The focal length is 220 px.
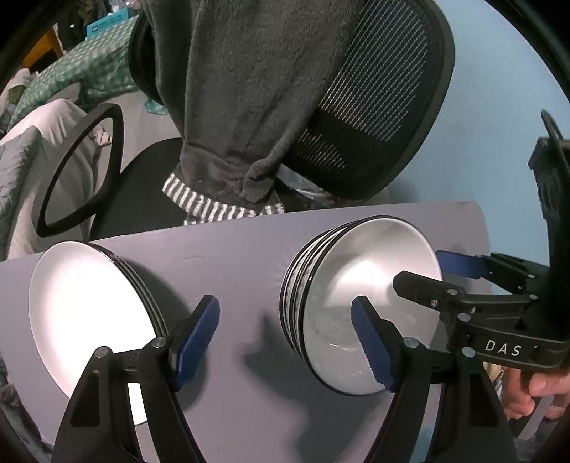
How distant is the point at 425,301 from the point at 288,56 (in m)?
0.266

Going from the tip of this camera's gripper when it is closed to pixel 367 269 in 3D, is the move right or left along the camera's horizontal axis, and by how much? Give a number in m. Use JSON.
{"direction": "right", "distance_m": 0.063}

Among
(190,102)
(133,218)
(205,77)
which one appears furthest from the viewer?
(133,218)

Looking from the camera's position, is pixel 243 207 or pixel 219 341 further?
pixel 243 207

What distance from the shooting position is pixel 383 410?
0.637 feet

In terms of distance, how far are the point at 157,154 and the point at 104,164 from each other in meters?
0.758

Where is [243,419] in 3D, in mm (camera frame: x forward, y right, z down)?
(165, -42, 186)

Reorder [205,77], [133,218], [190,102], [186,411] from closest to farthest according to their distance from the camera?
[186,411] → [205,77] → [190,102] → [133,218]

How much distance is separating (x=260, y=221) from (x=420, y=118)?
0.630 feet

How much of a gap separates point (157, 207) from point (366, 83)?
40.6cm

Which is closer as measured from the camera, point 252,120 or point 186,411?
point 186,411

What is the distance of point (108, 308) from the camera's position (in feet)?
0.454

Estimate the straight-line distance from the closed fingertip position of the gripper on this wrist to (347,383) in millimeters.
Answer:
68

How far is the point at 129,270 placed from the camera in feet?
0.433

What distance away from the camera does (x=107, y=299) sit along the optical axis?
0.451 ft

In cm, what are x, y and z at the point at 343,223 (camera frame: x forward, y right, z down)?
(21.1, 5.9, -1.6)

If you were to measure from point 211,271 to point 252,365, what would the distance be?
0.096 metres

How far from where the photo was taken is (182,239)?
17.9cm

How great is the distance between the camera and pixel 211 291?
0.588 ft

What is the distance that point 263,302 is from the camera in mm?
187

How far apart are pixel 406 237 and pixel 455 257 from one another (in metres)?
0.071

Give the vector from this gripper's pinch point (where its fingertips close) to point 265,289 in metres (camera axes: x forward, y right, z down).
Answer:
(0.058, -0.016, 0.009)

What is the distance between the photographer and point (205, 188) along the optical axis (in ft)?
1.258

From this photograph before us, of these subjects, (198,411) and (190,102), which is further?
(190,102)

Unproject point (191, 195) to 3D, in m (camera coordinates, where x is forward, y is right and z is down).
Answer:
(0.378, -0.172, -0.082)

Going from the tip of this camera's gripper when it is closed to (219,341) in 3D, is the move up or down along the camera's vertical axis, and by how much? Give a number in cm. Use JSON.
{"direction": "down", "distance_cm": 5.6}

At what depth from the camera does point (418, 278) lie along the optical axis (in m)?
0.117
